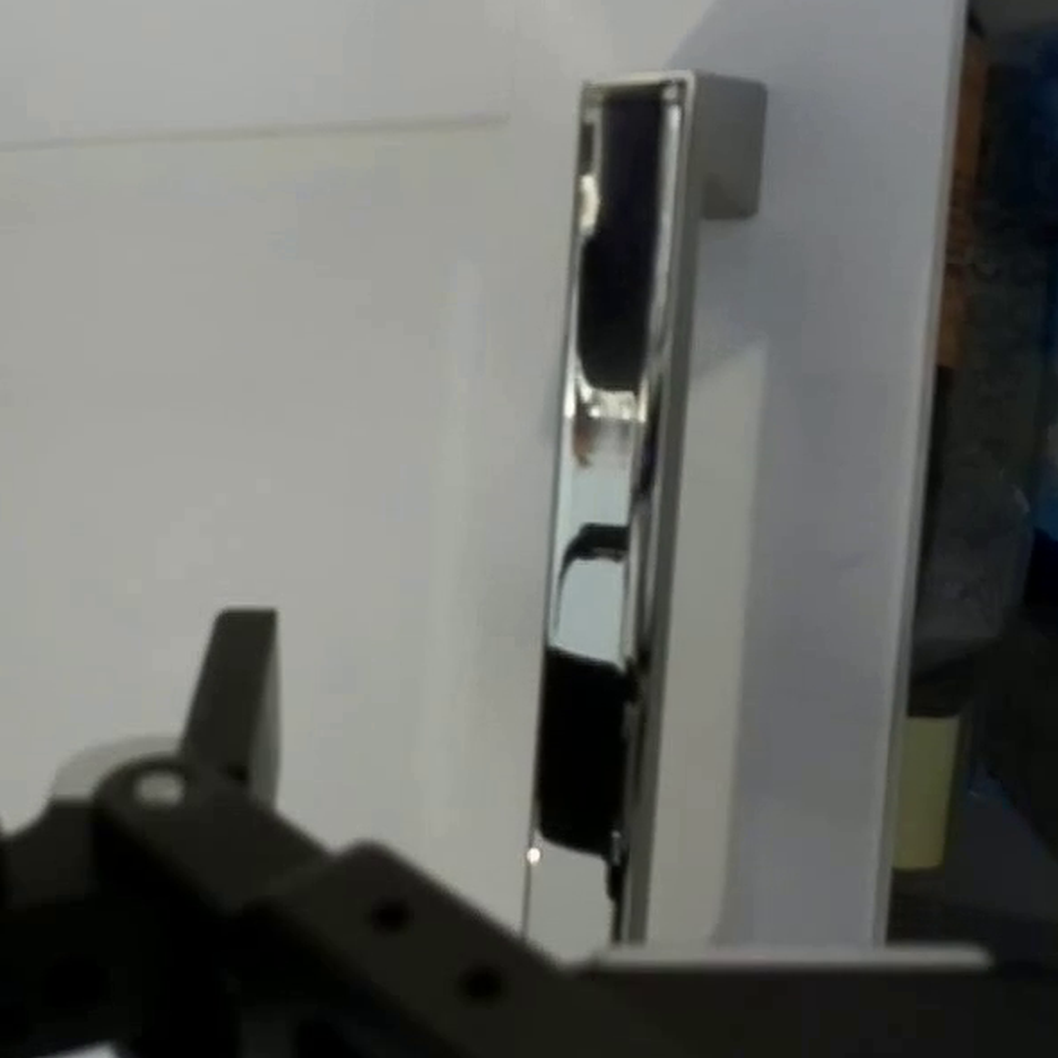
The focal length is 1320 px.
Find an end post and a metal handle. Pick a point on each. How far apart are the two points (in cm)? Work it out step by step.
End post: at (734, 151), depth ≈ 16.3 cm
Metal handle: at (605, 488), depth ≈ 14.9 cm
Offset across the image ≈ 4.6 cm
Depth offset = 16.3 - 14.9 = 1.4 cm
Total distance = √(offset across the image² + depth offset²) = √(4.6² + 1.4²) = 4.8 cm
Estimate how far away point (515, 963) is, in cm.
8.6
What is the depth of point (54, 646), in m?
0.230
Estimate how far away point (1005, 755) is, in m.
0.155
